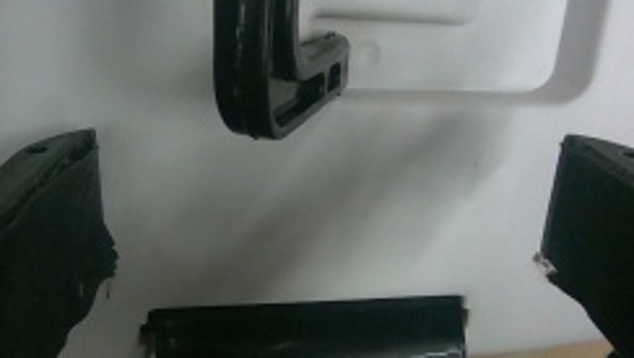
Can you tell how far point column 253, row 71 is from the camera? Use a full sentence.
Relative to the camera, point column 253, row 71 sits at a depth of 6.2 centimetres.
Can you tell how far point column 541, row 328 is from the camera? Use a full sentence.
Relative to the camera, point column 541, row 328 sits at a depth of 14.8 centimetres.
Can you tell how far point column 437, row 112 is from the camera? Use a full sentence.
Relative to the camera, point column 437, row 112 sits at a depth of 12.2 centimetres.
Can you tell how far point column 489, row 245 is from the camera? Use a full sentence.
Relative to the camera, point column 489, row 245 sits at a depth of 13.6 centimetres.
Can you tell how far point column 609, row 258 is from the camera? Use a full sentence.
Relative to the camera, point column 609, row 258 sits at a depth of 8.7 centimetres.
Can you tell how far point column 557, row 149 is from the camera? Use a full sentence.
Relative to the camera, point column 557, row 149 sits at a depth of 13.1 centimetres.
